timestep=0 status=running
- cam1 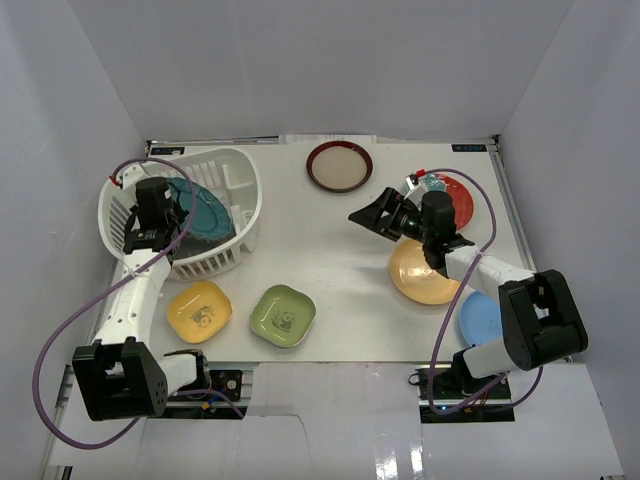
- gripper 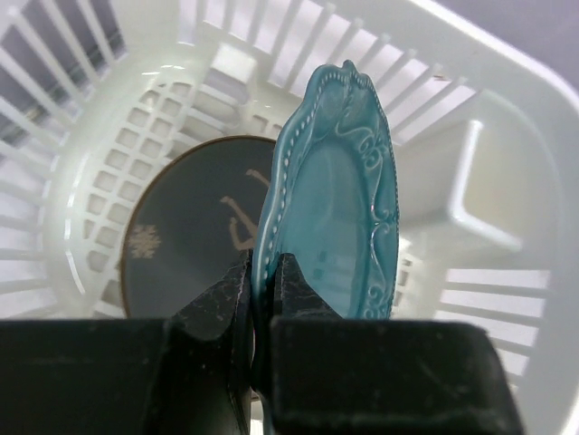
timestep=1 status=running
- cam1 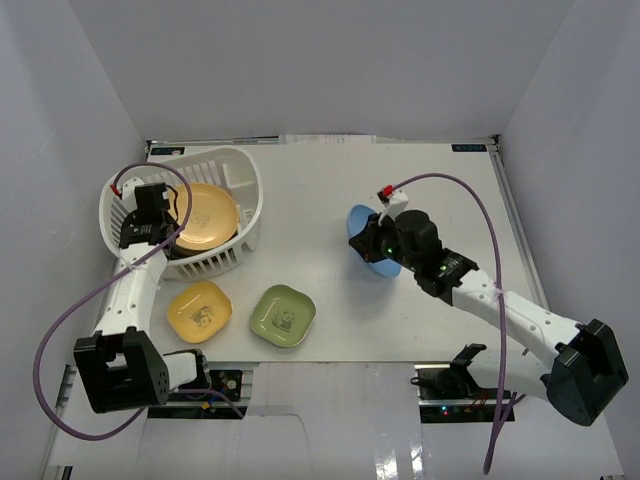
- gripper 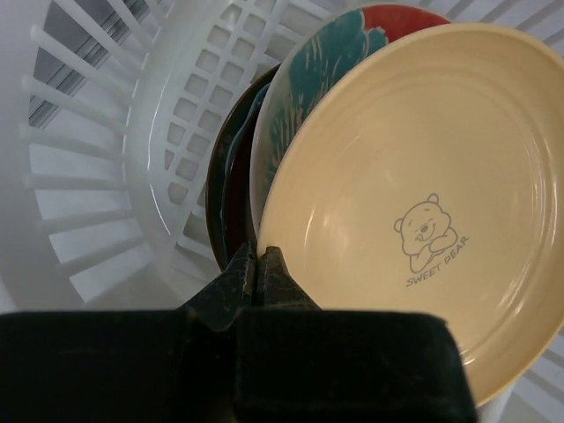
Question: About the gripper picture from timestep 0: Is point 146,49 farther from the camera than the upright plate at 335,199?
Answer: Yes.

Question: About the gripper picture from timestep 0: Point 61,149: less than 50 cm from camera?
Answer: Yes.

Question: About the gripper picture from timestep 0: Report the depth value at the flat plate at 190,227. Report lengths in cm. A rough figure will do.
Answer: Approx. 27 cm.

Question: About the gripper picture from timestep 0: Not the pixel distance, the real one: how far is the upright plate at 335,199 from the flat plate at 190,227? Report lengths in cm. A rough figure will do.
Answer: Approx. 12 cm.

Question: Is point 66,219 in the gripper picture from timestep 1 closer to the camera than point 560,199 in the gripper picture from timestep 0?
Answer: Yes.

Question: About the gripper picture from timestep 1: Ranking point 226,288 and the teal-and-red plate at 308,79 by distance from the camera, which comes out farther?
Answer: The teal-and-red plate at 308,79.

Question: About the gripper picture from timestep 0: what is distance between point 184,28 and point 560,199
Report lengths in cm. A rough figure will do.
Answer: Approx. 33 cm.

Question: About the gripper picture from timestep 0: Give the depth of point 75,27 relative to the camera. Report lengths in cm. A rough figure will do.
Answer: Approx. 24 cm.

